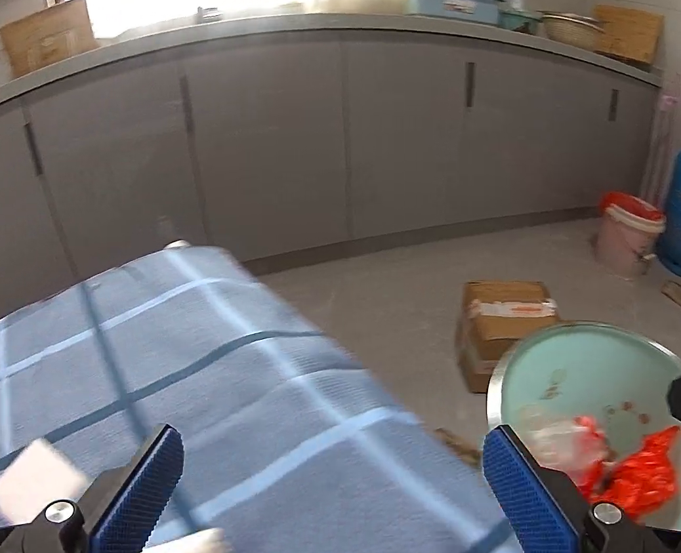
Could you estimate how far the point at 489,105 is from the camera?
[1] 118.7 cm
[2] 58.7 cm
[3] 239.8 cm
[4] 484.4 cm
[1]

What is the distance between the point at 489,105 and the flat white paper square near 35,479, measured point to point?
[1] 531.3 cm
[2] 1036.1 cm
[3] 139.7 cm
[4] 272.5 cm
[3]

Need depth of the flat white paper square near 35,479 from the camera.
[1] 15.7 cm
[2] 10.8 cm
[1]

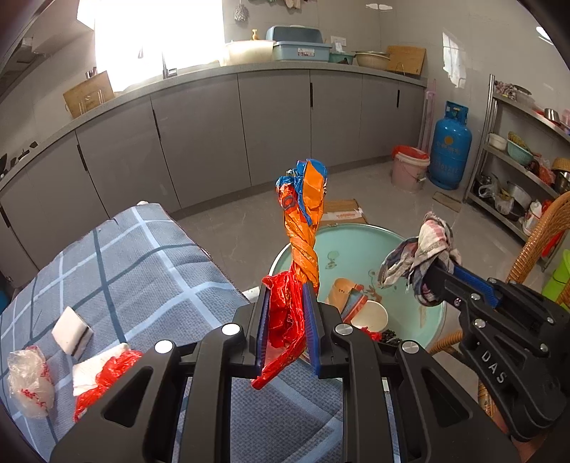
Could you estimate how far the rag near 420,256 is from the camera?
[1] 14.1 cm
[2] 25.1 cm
[1]

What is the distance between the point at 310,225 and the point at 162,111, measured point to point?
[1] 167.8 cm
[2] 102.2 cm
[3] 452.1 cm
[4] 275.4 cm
[2]

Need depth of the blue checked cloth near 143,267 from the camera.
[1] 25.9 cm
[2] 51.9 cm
[1]

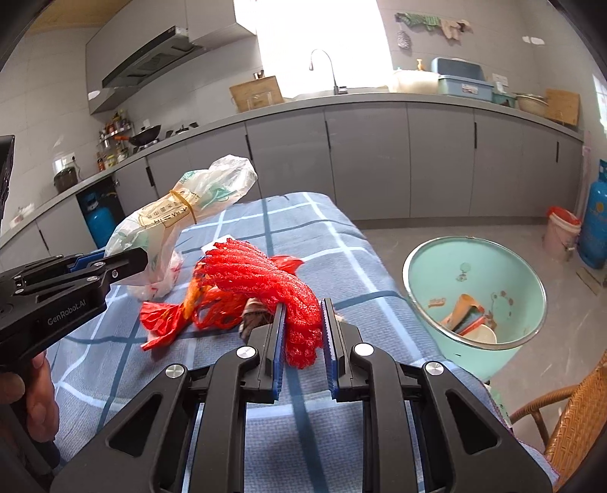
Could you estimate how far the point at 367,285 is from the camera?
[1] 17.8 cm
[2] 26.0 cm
[2]

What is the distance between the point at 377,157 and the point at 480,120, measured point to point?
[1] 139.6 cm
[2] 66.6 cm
[2]

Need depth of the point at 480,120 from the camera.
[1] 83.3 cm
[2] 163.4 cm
[1]

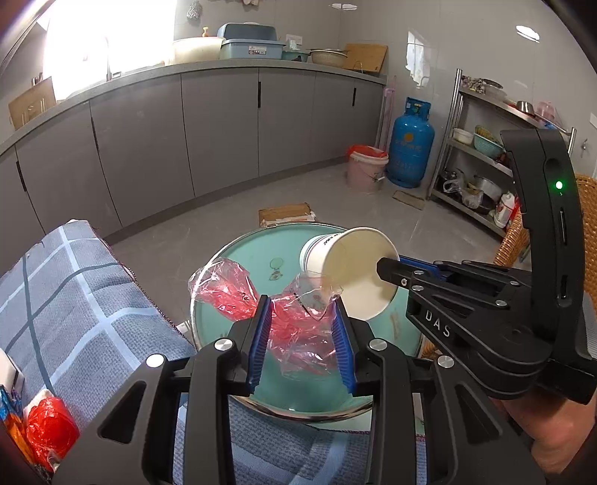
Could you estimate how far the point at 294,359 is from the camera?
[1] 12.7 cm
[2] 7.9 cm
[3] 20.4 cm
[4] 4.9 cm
[1]

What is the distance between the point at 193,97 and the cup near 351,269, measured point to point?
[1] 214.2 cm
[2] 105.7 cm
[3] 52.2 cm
[2]

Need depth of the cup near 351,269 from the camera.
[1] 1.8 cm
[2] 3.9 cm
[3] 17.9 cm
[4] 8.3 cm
[3]

